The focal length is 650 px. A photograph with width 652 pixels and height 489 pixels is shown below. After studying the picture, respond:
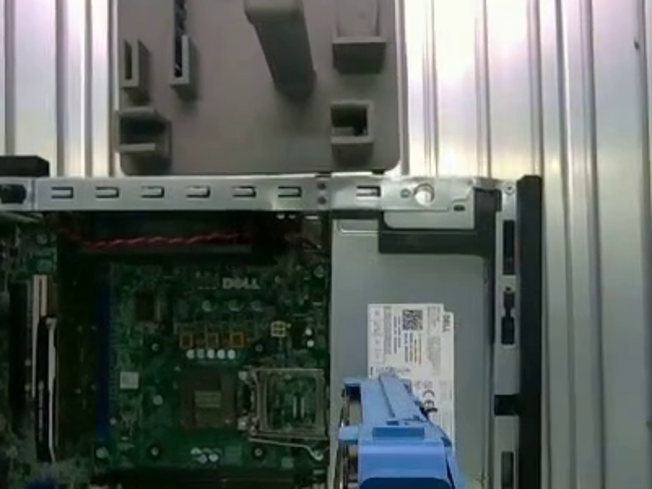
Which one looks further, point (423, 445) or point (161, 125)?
point (161, 125)

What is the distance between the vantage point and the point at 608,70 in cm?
48.9

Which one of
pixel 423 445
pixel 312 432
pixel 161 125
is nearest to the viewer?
pixel 423 445

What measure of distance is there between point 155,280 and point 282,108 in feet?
0.516

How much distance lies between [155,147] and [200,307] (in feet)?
0.381

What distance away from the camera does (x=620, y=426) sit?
462 millimetres

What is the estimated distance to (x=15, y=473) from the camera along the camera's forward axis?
18.11 inches

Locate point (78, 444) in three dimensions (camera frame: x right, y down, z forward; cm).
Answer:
(-16.4, 13.3, 42.3)

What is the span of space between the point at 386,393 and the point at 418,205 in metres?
0.135

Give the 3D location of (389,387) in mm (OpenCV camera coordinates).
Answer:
(20, 46, 203)

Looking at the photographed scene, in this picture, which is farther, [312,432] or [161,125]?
[161,125]

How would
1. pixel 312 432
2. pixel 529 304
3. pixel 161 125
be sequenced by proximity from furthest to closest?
pixel 161 125 → pixel 312 432 → pixel 529 304

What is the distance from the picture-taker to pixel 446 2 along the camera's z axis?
501mm

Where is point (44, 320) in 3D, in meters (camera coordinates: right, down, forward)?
(-0.176, 0.048, 0.406)

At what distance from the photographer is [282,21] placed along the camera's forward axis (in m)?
0.368

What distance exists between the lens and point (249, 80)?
49.4 cm

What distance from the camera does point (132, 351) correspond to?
46.6 centimetres

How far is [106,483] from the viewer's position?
44.6cm

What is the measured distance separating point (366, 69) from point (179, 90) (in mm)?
137

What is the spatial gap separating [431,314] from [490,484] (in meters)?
0.088

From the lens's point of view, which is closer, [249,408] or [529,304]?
[529,304]

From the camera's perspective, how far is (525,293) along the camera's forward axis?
30.4 centimetres

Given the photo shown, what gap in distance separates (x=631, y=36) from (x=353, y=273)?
32.5 cm
